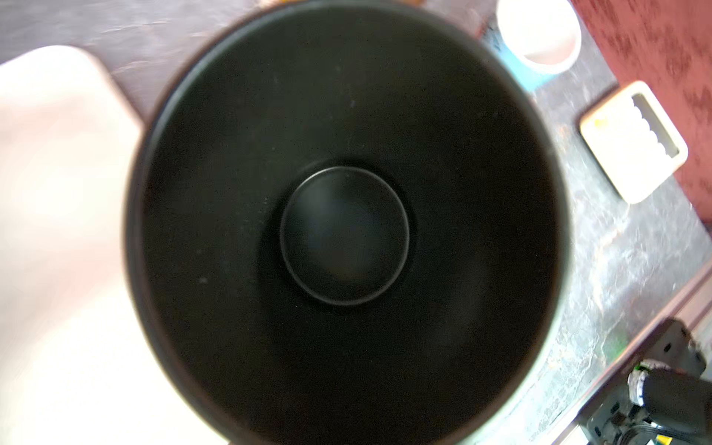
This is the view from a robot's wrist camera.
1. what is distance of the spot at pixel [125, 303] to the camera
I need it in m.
0.22 meters
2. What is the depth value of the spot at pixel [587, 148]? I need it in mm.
351 millimeters
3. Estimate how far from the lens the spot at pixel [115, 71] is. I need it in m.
0.25 meters
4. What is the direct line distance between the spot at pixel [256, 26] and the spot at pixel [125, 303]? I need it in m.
0.27 meters
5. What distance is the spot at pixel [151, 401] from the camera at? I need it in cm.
22 centimeters
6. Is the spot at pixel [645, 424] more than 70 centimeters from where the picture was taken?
no
